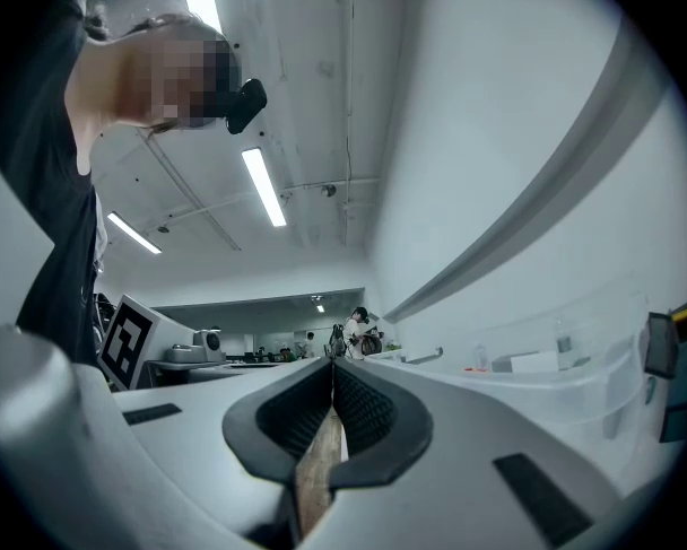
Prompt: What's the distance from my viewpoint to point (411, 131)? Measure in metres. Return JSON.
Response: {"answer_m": 1.184}

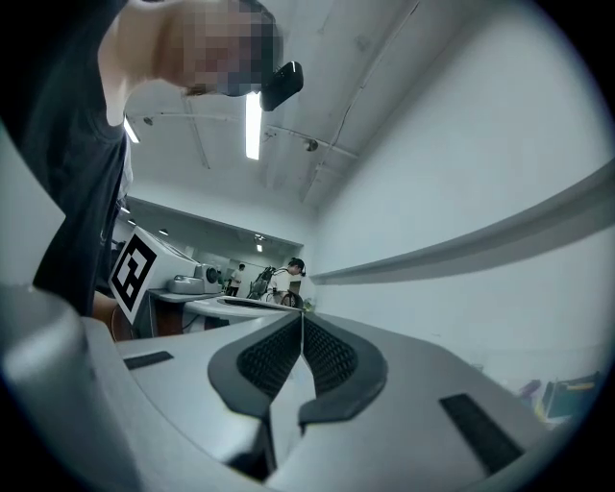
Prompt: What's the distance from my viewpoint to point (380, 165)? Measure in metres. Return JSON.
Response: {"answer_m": 1.361}

